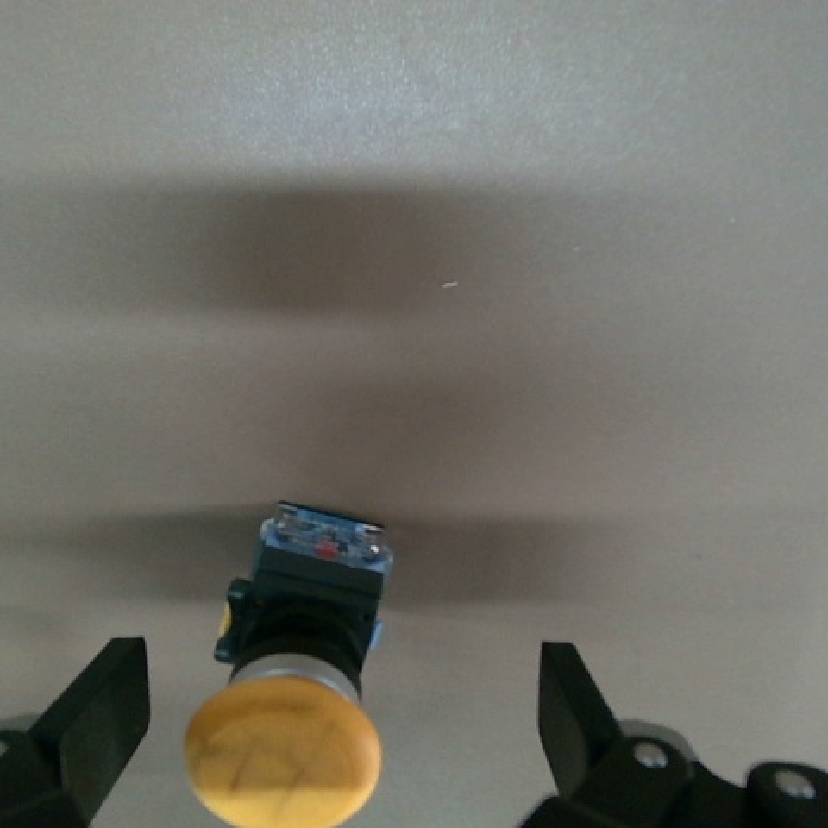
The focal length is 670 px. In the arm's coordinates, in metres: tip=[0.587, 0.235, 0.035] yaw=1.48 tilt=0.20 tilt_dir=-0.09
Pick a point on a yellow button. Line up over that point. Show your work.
Yellow button: pixel (283, 747)
Going straight down, the gripper lands at: (350, 659)
Error right in the image ~ -0.011 m
Error up in the image ~ 0.008 m (measured parallel to the ground, though from here the point appears below the landing spot)
Image right, in the arm's axes = (cos(yaw), sin(yaw)) = (cos(1.48), sin(1.48)) = (0.091, 0.996)
Image up, in the arm's axes = (-sin(yaw), cos(yaw)) = (-0.996, 0.091)
Move = error right * image right + error up * image up = -0.011 * (0.091, 0.996) + 0.008 * (-0.996, 0.091) = (-0.009, -0.010) m
New position = tip + move = (0.587, 0.235) + (-0.009, -0.010) = (0.578, 0.225) m
Distance to move = sqrt((-0.009)**2 + (-0.010)**2) = 0.013 m
Already lined up (within 0.02 m)? 0.013 < 0.02, so yes
